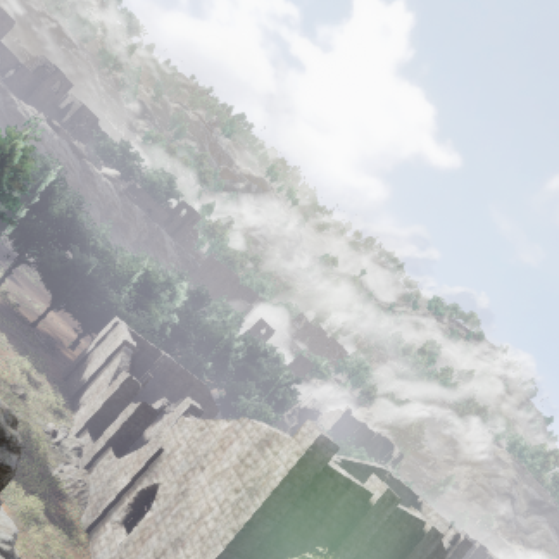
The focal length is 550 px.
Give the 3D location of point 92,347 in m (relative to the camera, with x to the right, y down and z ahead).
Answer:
(-15.22, 6.04, 47.23)

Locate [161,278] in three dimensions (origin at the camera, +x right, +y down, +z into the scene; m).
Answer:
(-11.91, 0.42, 59.38)

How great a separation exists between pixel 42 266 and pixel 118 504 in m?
33.1

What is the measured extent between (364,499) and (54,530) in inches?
606

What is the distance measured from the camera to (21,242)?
5278 cm

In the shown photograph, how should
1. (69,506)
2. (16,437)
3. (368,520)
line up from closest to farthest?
(16,437)
(368,520)
(69,506)

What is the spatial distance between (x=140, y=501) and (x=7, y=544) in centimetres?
947

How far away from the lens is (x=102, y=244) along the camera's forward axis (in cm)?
5674

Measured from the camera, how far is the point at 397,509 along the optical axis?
24.6 meters

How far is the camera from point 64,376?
47.0 meters

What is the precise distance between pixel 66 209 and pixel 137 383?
22242mm

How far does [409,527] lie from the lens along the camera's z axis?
25294 millimetres

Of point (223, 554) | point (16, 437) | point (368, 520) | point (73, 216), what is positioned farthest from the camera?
point (73, 216)

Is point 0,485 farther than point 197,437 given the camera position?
No

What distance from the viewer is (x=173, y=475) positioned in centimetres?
2746

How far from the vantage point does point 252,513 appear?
21229 mm

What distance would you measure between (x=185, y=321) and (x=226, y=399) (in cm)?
1620

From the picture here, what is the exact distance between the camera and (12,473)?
404 inches

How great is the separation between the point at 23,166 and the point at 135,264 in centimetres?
2177

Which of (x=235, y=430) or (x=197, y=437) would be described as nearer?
(x=235, y=430)

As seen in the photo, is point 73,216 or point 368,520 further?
point 73,216

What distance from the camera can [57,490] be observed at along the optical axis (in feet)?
100

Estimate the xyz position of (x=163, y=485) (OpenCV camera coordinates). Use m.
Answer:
(-5.77, 10.56, 27.49)
